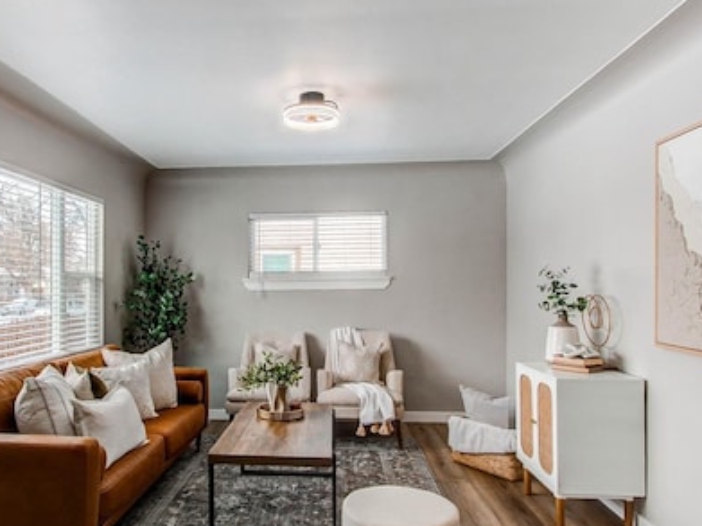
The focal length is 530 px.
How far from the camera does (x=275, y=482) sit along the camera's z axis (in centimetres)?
349

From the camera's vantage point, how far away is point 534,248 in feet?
15.2

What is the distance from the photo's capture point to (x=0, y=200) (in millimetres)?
2996

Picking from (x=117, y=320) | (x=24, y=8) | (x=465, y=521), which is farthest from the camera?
(x=117, y=320)

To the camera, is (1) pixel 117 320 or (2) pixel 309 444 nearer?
(2) pixel 309 444

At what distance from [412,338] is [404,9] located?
3468 millimetres

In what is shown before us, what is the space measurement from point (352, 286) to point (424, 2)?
3272mm

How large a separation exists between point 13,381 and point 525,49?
3155 millimetres

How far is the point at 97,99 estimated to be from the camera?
3141mm

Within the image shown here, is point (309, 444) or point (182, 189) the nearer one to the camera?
point (309, 444)

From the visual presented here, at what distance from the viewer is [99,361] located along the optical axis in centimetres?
373

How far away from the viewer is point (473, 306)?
17.3 ft

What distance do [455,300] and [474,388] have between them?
34.1 inches

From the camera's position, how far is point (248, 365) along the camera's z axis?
4822 millimetres

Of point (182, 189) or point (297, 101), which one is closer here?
point (297, 101)

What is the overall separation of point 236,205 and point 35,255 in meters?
2.16

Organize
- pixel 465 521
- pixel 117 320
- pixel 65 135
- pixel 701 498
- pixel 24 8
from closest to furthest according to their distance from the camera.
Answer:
pixel 24 8, pixel 701 498, pixel 465 521, pixel 65 135, pixel 117 320

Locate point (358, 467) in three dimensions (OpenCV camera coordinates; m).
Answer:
(0.04, 1.50, 3.86)

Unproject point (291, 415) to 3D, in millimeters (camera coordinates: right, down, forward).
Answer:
(-396, 992, 3379)

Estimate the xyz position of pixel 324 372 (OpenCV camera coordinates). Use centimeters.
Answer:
(-26, 97, 462)

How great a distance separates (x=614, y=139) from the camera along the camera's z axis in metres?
3.36

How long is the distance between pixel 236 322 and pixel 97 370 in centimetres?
200

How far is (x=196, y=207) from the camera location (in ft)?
17.1
